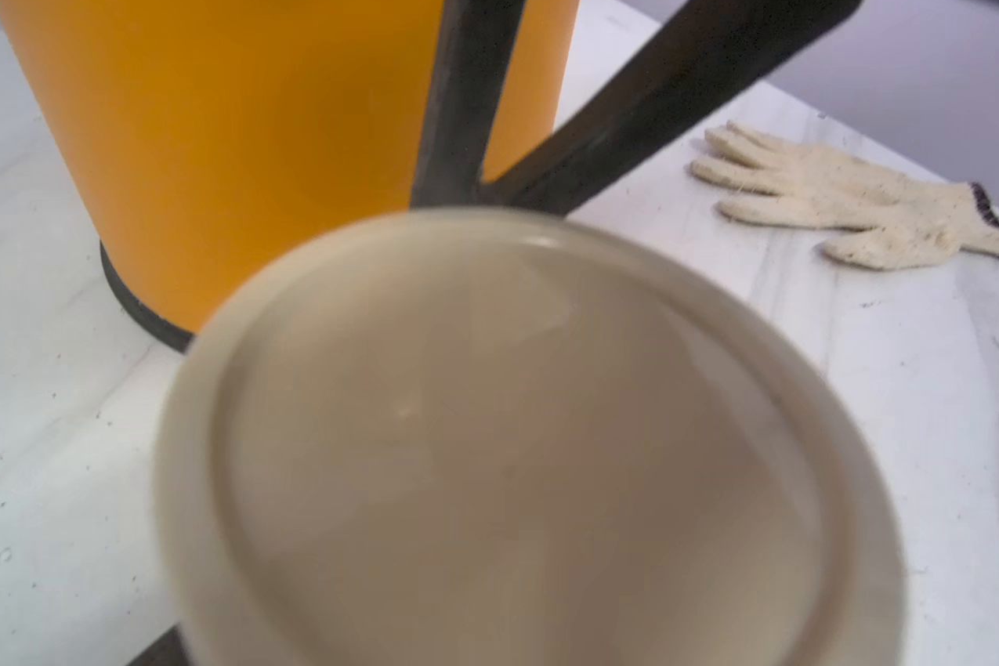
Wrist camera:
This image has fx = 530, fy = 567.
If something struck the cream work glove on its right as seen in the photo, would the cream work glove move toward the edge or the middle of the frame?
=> the middle
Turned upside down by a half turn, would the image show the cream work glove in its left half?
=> yes
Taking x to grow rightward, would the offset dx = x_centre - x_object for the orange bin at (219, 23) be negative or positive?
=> positive
